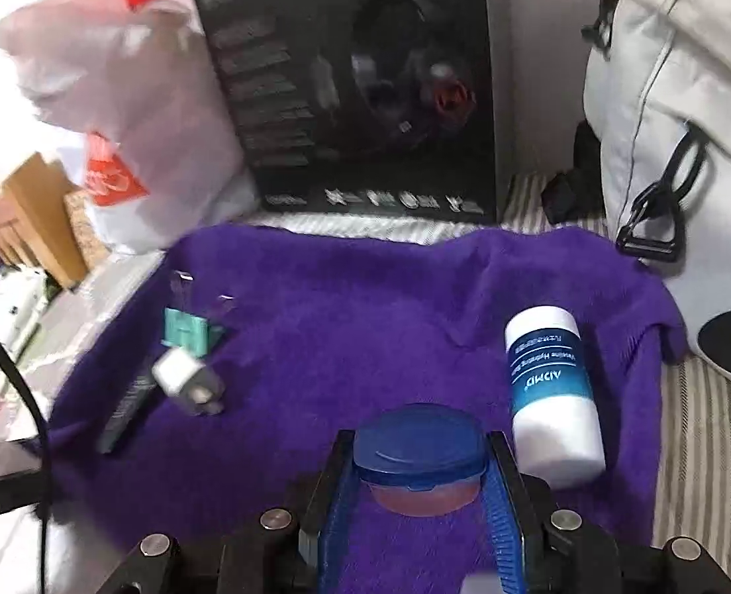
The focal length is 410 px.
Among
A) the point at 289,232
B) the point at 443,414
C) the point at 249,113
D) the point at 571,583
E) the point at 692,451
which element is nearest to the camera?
the point at 571,583

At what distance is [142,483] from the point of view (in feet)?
0.64

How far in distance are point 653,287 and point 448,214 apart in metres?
0.16

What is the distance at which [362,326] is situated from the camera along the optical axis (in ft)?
0.77

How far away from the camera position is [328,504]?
81mm

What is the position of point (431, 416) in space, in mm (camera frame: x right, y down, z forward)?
(18, 33, 109)

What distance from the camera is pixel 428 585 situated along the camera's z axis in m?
0.13

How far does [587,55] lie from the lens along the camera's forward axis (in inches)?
9.39

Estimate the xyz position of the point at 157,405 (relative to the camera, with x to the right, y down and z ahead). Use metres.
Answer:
(-0.136, 0.065, 0.232)

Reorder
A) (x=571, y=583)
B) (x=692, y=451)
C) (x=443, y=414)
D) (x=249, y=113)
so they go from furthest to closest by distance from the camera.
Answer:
(x=249, y=113)
(x=692, y=451)
(x=443, y=414)
(x=571, y=583)

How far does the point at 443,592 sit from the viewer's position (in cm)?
12.6

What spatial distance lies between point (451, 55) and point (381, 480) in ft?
0.74

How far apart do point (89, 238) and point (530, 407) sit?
85.2 centimetres

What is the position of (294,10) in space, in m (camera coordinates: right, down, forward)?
(-0.053, -0.189, 0.218)

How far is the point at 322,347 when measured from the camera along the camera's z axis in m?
0.23

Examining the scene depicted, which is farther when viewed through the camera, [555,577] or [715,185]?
[715,185]

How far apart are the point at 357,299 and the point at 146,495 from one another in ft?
0.57

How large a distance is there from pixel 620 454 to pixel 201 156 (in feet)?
1.18

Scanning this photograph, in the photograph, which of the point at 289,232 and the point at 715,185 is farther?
the point at 289,232

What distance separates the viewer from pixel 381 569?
0.456 ft

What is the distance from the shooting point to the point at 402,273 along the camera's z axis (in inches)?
9.07

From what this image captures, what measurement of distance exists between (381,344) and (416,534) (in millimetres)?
104
